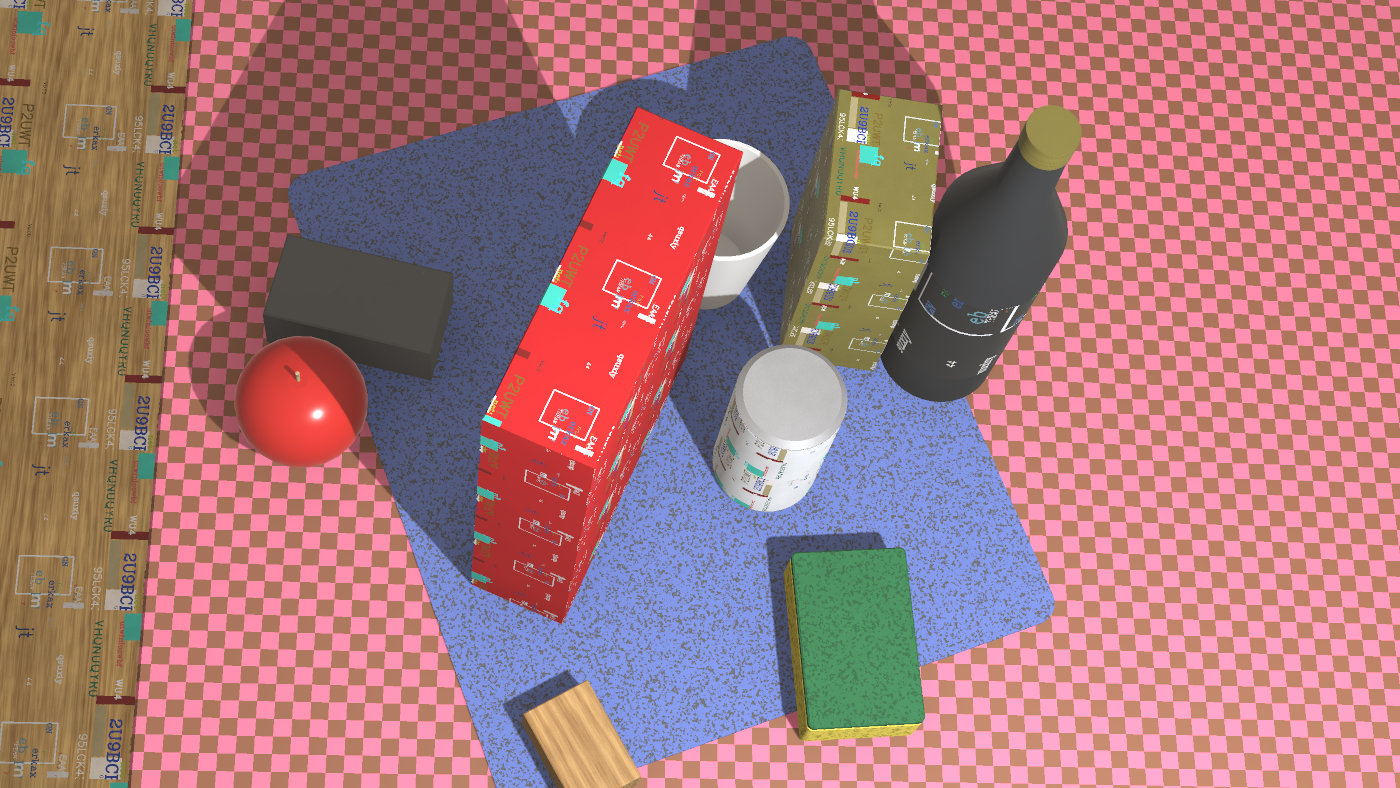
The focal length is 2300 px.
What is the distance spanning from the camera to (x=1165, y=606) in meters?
1.446

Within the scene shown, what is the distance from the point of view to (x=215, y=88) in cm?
150.3

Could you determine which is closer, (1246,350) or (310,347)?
(310,347)

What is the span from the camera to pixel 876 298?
54.17 inches

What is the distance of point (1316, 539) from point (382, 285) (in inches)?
24.17

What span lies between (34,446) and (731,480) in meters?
1.143

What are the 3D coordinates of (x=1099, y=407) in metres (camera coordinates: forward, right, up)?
(1.490, 0.259, -0.009)

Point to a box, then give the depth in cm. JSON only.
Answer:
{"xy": [862, 227], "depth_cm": 131.4}

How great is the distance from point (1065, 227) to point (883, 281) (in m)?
0.112

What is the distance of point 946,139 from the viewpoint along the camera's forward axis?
61.00 inches

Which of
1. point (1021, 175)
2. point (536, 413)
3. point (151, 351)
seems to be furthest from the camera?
point (151, 351)

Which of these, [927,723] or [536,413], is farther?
[927,723]

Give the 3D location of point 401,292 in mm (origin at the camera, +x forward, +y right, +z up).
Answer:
(1414, -183, 62)

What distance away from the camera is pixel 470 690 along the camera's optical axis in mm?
1376

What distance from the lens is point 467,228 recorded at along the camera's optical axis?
1485 mm

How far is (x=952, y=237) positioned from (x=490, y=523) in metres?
0.306

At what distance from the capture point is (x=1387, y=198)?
157.1 cm

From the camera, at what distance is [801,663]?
1.370 metres
